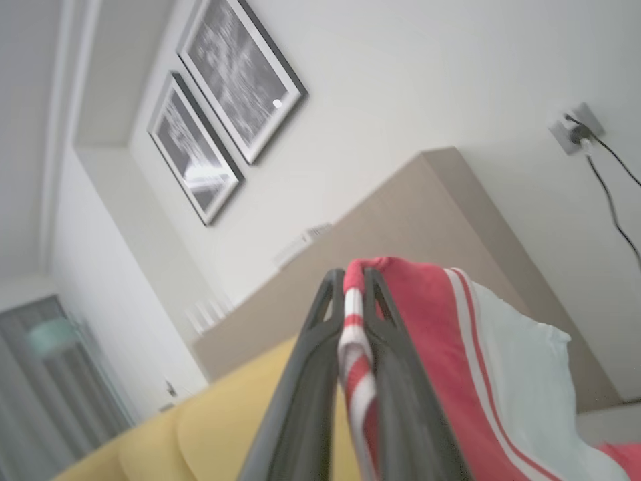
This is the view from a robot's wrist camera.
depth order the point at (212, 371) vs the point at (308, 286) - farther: The point at (212, 371)
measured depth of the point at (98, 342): 2.77 meters
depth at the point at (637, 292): 0.70 meters
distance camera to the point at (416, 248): 0.77 meters
